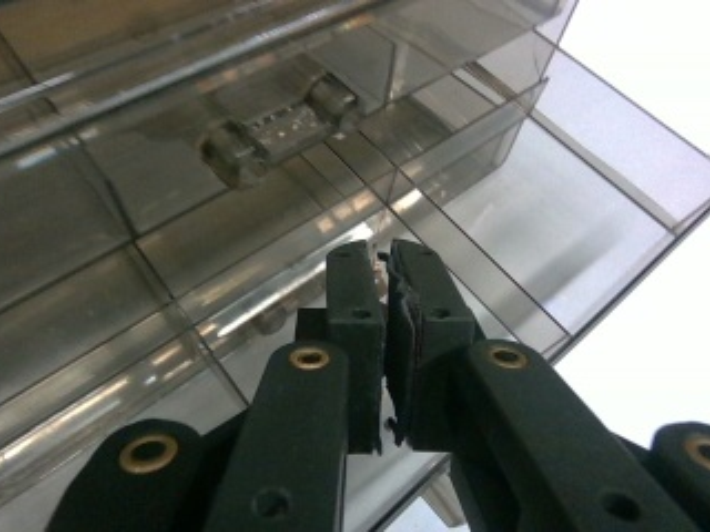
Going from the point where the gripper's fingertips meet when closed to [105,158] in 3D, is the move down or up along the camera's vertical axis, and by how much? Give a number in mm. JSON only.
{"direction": "up", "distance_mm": 26}

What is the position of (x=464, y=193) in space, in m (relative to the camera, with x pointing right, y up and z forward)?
(0.047, 0.031, 0.210)

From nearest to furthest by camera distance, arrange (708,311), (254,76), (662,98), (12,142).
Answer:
(12,142) → (254,76) → (708,311) → (662,98)

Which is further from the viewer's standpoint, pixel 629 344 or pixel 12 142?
pixel 629 344

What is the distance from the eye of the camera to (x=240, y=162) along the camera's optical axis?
0.093 meters

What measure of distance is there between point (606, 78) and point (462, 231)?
0.461 ft

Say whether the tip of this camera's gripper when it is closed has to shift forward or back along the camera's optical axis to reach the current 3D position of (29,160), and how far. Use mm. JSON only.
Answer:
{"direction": "back", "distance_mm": 42}

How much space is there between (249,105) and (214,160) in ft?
0.043

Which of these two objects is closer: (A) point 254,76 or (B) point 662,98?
(A) point 254,76

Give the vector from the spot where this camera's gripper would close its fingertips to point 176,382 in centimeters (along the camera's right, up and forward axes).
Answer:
(-6.9, -3.4, 5.6)

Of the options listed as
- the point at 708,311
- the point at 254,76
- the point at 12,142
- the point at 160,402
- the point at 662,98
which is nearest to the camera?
the point at 12,142

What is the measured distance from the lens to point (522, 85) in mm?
192

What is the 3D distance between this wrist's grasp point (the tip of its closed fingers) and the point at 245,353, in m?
0.078

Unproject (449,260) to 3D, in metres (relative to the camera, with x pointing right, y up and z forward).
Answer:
(0.037, 0.002, 0.192)

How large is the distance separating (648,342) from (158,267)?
0.188m

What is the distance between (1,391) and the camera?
0.162m

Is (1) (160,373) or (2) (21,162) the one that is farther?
(1) (160,373)

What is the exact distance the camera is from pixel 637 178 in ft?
0.737

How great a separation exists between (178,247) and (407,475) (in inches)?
4.79

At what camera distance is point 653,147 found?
0.237m

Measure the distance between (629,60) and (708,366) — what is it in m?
0.180

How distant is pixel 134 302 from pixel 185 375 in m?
0.037

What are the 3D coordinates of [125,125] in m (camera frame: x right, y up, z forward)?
(-0.038, 0.024, 0.079)

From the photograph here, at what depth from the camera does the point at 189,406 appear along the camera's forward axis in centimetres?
16.6

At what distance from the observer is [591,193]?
0.217m

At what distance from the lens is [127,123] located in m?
0.079

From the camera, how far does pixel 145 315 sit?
0.181m
